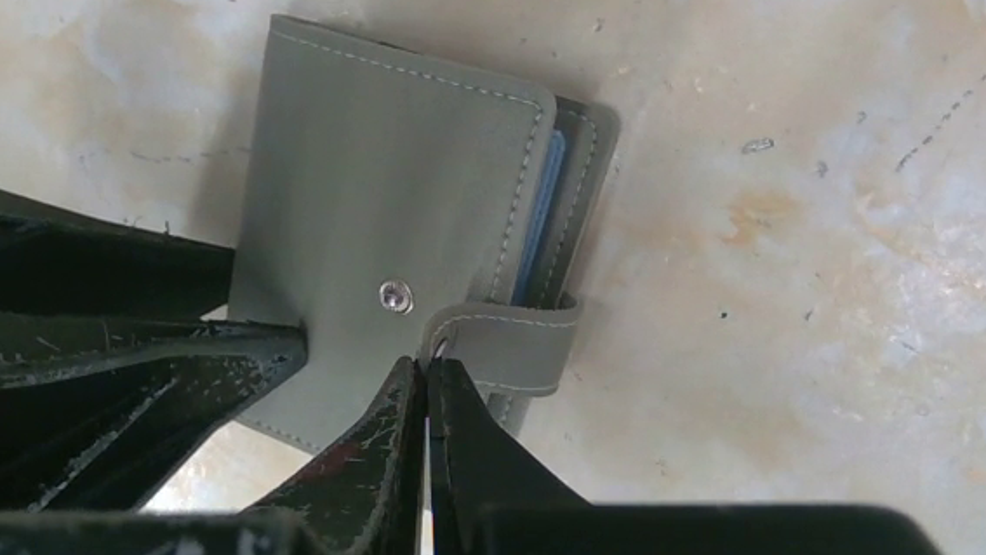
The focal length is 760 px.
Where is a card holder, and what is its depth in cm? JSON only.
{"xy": [428, 166], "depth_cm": 16.1}
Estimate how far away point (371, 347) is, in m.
0.177
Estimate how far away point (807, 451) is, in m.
0.164
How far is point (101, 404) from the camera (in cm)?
14.7
